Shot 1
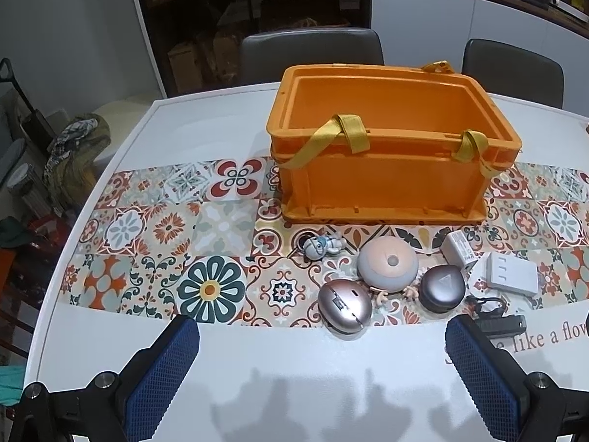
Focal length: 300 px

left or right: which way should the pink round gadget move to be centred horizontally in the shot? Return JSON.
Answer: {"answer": "left"}
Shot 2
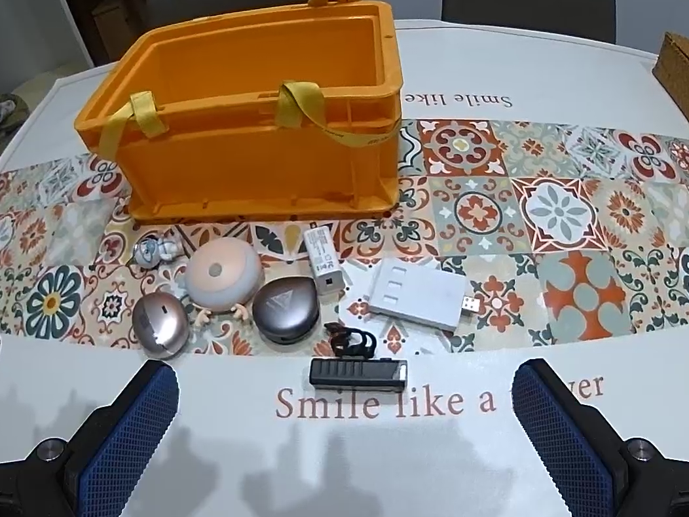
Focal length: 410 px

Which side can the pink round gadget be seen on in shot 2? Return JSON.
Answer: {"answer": "left"}
